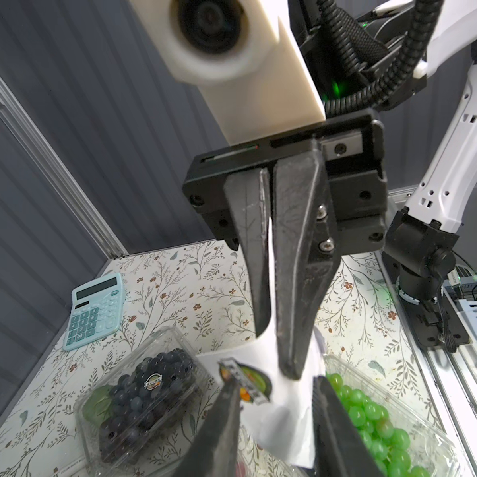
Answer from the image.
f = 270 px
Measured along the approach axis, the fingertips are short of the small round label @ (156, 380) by 0.195 metres.
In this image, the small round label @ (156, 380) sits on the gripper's left.
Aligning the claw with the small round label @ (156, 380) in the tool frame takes 0.170 metres to the left and 0.257 metres down.
